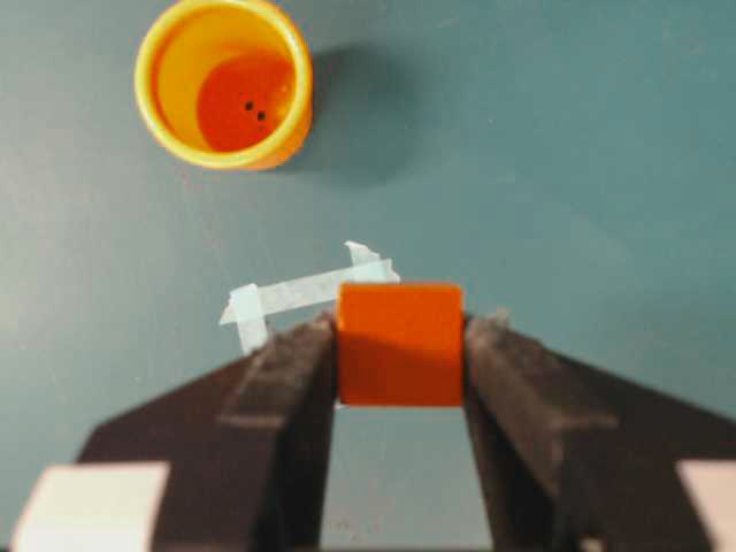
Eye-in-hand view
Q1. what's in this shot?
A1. A dark gripper holds an orange block above a teal-grey surface with strips of pale tape and a yellow-orange cup on it.

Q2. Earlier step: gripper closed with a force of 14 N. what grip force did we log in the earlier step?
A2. 14 N

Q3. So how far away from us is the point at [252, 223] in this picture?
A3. ~10.4 inches

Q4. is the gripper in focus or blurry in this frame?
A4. The gripper fingers look blurry, while the table surface is fairly sharp.

